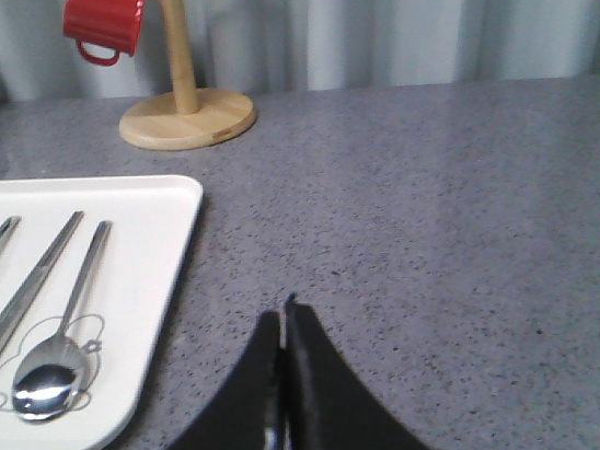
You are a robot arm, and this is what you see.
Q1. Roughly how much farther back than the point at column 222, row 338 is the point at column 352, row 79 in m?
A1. approximately 0.336 meters

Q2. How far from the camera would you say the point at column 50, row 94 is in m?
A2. approximately 0.684 meters

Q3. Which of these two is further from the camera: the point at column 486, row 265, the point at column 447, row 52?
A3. the point at column 447, row 52

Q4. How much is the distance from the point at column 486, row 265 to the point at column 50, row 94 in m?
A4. approximately 0.582 meters

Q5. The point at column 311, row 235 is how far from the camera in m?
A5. approximately 0.403 meters

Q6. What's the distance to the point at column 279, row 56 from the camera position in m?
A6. approximately 0.649 meters

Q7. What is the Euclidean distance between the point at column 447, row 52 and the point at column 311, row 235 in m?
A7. approximately 0.353 meters

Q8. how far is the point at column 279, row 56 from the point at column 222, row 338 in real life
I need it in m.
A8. approximately 0.427 meters

